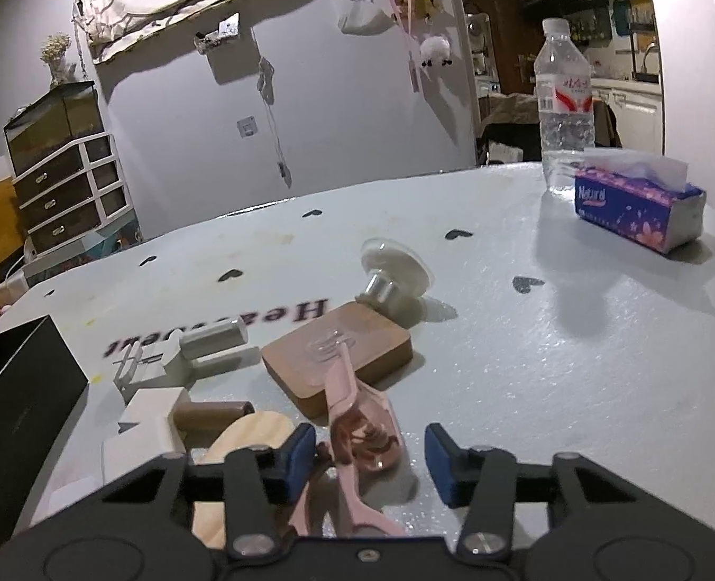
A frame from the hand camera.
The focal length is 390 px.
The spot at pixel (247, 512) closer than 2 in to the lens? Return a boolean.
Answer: false
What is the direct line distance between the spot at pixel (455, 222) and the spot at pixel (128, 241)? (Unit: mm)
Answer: Around 1128 mm.
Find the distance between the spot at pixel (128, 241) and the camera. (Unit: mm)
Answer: 1132 mm.
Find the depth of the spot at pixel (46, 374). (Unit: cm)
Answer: Roughly 22.1 cm.
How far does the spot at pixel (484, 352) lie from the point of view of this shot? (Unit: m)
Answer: It's 0.214 m away.
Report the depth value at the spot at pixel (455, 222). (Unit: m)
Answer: Close to 0.395 m.
